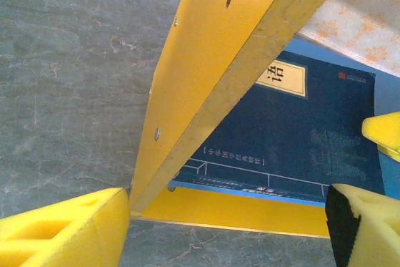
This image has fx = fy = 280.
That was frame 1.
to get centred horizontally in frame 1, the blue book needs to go left.
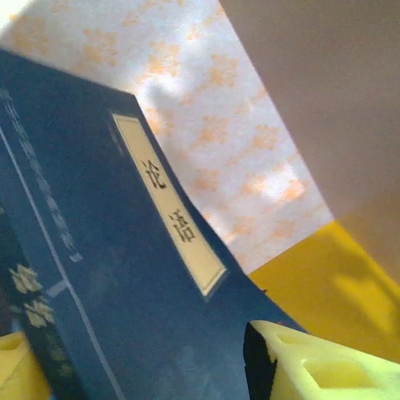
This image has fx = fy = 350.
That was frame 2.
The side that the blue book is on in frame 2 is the left.
